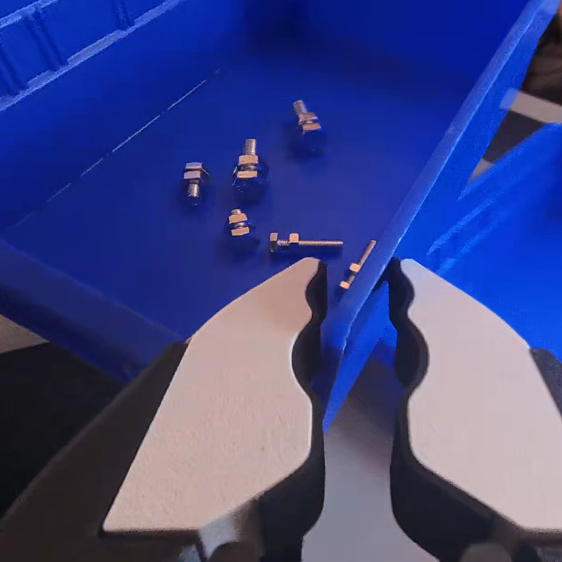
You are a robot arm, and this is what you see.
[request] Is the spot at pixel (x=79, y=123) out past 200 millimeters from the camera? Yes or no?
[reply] yes
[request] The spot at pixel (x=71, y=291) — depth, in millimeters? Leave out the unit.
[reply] 158
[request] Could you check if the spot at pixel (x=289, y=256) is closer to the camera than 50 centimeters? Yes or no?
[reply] yes
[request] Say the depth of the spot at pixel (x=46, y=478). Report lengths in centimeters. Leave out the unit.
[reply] 7.5
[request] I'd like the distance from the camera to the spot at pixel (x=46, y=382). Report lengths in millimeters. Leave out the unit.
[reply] 369
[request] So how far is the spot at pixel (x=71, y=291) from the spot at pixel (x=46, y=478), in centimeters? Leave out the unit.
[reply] 9.1
